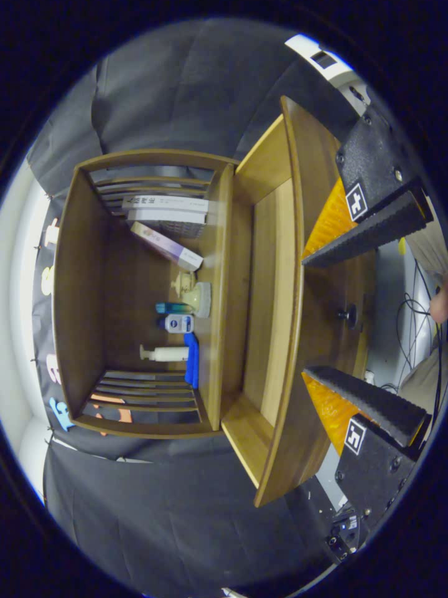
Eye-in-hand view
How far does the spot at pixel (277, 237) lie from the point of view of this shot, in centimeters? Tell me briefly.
Depth: 38cm.

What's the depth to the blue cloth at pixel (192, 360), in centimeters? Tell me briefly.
Around 53cm.

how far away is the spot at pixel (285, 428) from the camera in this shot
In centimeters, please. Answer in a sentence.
It's about 16cm away.

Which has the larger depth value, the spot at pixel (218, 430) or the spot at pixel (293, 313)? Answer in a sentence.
The spot at pixel (218, 430) sits farther back.

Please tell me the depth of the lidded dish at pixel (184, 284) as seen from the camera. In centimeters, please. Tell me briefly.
Around 59cm.

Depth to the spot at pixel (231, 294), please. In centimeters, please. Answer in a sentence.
That's 47cm.

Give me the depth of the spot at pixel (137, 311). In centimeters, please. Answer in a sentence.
It's about 62cm away.

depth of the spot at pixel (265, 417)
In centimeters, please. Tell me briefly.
Depth: 36cm.

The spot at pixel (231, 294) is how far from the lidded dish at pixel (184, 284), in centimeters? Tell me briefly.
Roughly 20cm.

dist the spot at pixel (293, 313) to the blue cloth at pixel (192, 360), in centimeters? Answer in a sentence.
The distance is about 44cm.

